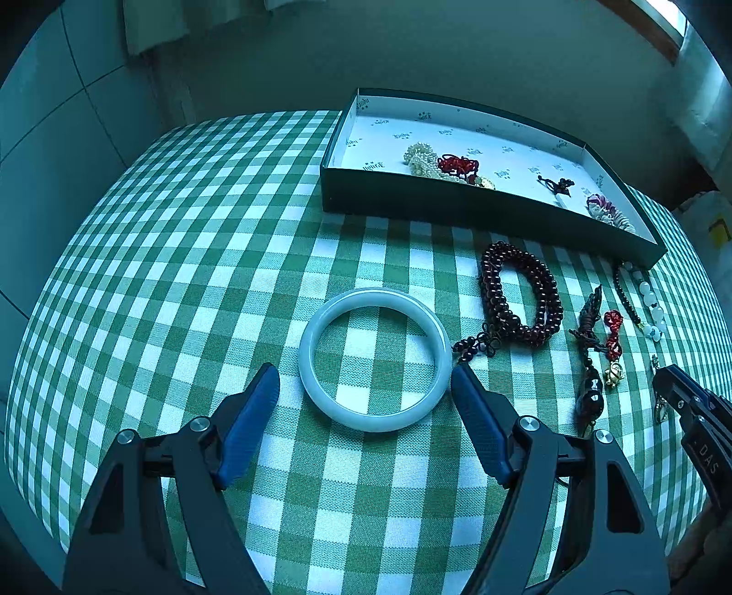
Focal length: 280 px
Prompt: Let me know the depth of the spot at column 358, row 433.
[1] 47.0 centimeters [2] 5.2 centimeters [3] 10.9 centimeters [4] 22.6 centimeters
Response: 3

Prompt: How far into the scene is the spot at column 468, row 133, counting from the camera?
[1] 56.1 centimeters [2] 27.6 centimeters [3] 13.6 centimeters [4] 113.9 centimeters
Response: 2

Prompt: Tell me the distance from the viewpoint to the spot at column 539, row 333.
[1] 12.8 centimeters [2] 27.9 centimeters
Response: 1

